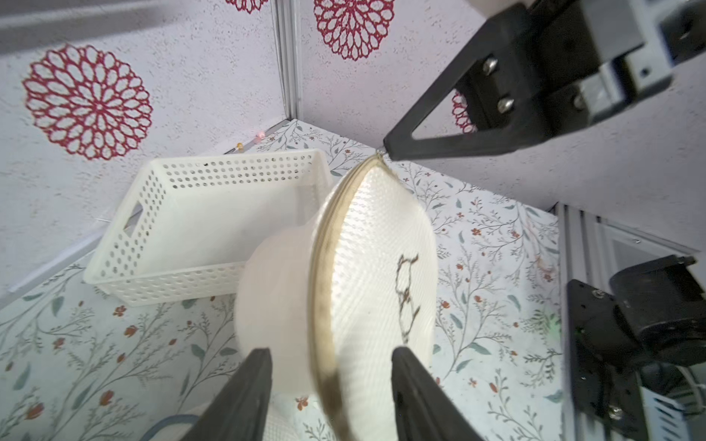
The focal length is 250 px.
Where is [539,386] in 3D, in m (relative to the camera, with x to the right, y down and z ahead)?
(0.239, 0.200, 0.344)

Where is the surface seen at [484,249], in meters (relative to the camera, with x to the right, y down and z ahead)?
(0.240, 0.051, 0.483)

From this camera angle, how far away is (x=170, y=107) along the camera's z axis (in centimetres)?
48.2

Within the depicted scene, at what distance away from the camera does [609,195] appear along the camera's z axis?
0.55 m

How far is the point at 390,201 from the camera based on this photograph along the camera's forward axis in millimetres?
156

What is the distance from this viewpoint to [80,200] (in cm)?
40.5

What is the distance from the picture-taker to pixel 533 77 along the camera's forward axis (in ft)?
0.45

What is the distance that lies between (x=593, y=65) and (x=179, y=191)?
1.898 feet

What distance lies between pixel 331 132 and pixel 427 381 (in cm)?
70.0

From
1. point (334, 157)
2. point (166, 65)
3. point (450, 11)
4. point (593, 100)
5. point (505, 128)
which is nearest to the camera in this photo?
point (593, 100)

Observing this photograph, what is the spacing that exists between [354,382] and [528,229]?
0.55m

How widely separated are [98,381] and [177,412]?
11.0 cm

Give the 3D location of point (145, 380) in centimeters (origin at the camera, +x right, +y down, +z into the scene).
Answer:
(-25.6, 18.5, 29.3)

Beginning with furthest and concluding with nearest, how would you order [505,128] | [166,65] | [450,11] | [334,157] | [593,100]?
[334,157], [450,11], [166,65], [505,128], [593,100]

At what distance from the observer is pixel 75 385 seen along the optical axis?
279 mm

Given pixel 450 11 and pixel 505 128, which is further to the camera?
pixel 450 11

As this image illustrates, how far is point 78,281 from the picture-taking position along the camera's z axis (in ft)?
1.17

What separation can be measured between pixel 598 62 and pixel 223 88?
0.65 metres

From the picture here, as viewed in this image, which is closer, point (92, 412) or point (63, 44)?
point (92, 412)

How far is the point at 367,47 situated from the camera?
1.942 feet

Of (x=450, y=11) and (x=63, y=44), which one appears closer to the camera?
(x=63, y=44)

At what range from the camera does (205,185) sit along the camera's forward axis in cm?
50.3

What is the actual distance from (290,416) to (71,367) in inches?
11.15
